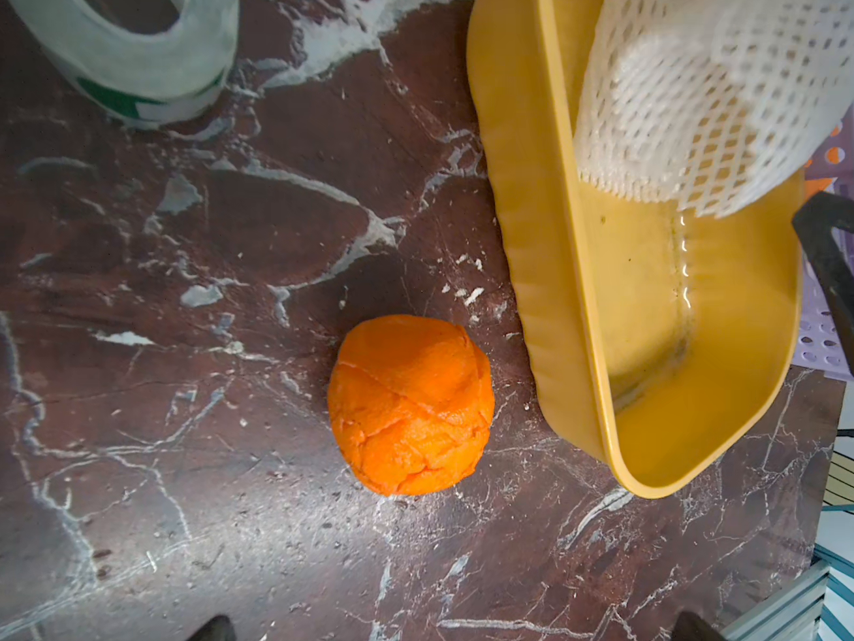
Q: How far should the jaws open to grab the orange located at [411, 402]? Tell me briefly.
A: It measures about 2.4 inches.
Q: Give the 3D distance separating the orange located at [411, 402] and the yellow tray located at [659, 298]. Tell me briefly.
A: About 8.4 inches apart.
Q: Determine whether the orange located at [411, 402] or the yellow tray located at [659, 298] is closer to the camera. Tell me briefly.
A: The orange is in front.
